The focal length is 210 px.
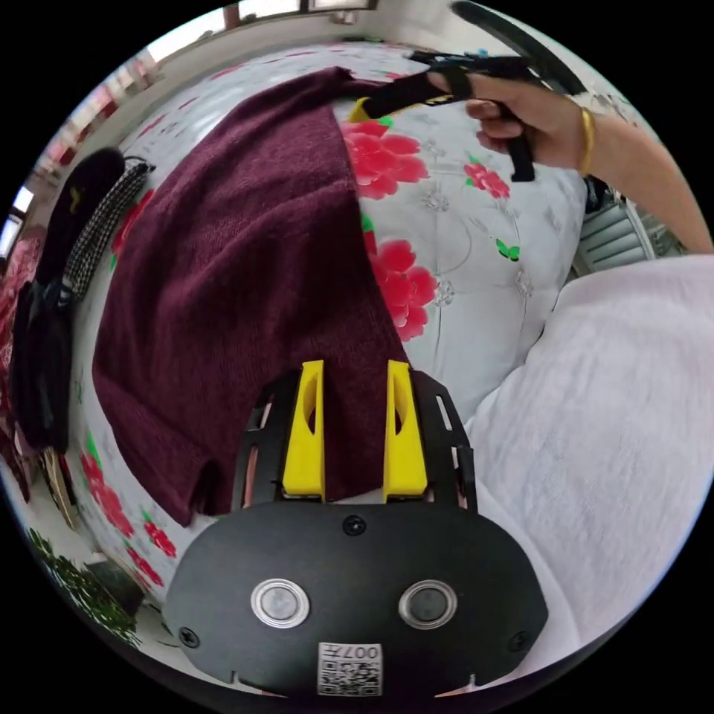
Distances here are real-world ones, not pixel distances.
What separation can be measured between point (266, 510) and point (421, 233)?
0.28m

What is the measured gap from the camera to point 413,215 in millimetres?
214

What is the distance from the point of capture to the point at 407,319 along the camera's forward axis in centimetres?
21.2

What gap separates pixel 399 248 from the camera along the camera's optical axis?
0.21 metres

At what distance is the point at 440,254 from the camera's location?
21.4 cm

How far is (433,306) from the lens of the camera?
0.701 feet

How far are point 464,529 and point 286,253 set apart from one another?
199 mm

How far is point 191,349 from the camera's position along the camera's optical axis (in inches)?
6.04

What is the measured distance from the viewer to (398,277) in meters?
0.21

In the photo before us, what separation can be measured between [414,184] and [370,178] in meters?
0.06

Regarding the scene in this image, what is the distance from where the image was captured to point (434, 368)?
0.682 ft

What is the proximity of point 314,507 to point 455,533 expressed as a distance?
1.58 inches

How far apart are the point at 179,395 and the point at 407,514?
0.677 feet

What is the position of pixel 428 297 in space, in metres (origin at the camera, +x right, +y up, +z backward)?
(0.074, 0.072, -0.214)

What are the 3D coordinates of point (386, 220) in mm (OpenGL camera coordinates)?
(31, 169, -212)

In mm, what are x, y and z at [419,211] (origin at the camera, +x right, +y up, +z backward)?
(74, 189, -214)

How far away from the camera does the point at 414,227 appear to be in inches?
8.43
